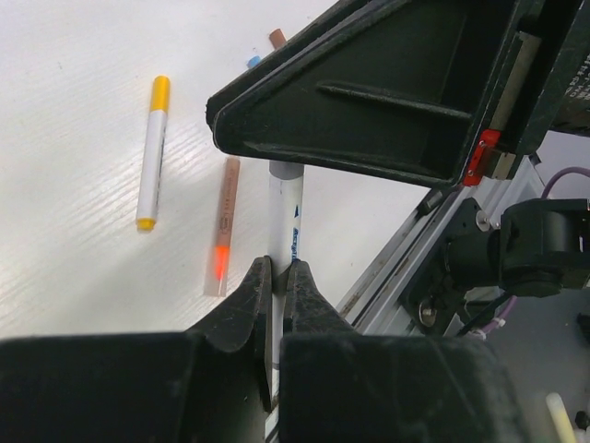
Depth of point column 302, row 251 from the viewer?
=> Close to 0.329 m.
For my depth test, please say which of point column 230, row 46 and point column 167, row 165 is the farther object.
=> The farther one is point column 230, row 46.
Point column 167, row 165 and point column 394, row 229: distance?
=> Estimated: 0.245 m.
